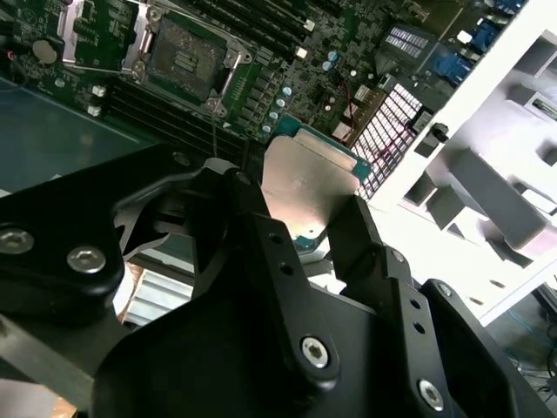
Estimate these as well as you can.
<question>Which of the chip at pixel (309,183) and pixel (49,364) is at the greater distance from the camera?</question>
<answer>the chip at pixel (309,183)</answer>
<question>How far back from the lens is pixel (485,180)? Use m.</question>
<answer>0.323 metres</answer>
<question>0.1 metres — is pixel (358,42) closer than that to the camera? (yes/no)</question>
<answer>no</answer>
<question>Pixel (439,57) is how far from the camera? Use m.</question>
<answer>0.198 metres</answer>
